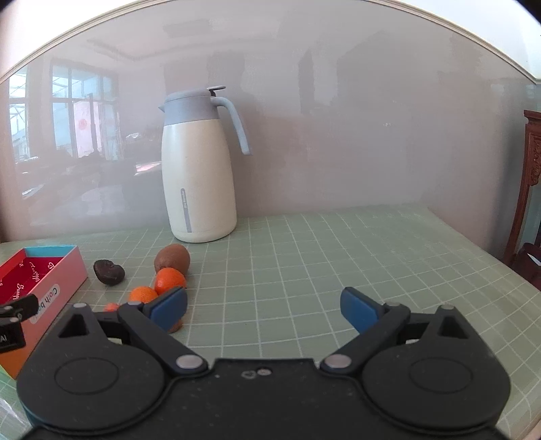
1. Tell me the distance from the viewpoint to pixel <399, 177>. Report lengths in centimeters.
about 53.5 centimeters
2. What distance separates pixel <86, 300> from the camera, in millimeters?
about 280 millimeters
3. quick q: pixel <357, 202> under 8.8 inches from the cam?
no
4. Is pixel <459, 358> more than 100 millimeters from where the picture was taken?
no
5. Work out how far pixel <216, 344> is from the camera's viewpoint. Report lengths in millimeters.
about 225 millimeters
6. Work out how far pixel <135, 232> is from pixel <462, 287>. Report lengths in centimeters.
about 59.4 centimeters
